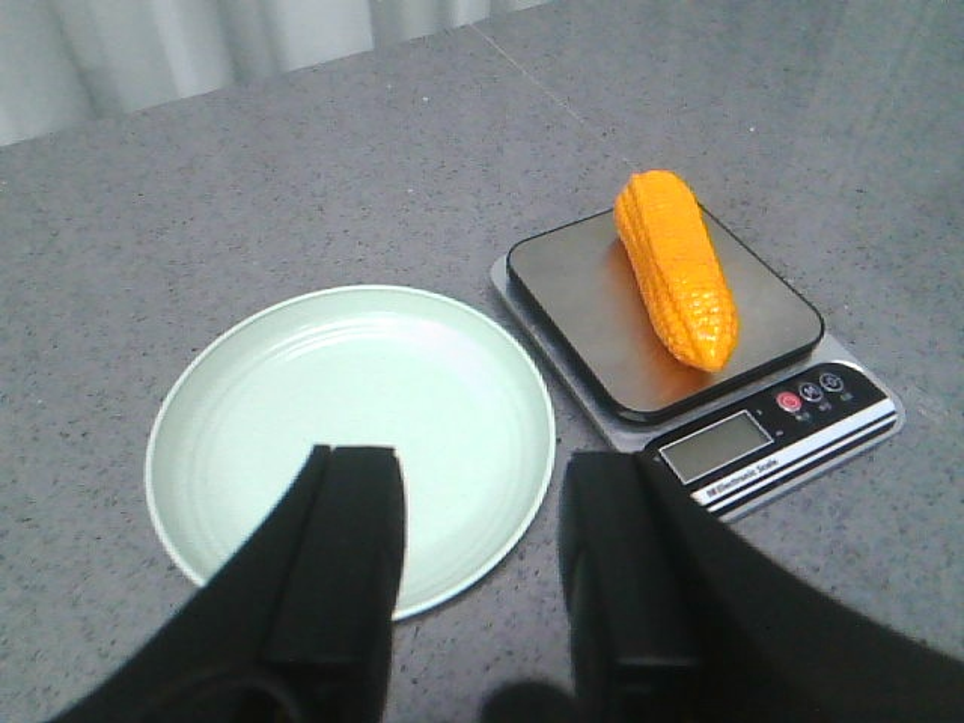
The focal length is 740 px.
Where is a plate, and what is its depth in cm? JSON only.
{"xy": [399, 368], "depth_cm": 42.1}
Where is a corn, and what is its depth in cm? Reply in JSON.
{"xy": [687, 297], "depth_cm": 36.6}
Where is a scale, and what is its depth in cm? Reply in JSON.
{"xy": [741, 433], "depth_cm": 37.2}
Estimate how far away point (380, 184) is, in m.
0.553
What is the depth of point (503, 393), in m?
0.398
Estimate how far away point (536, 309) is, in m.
0.418
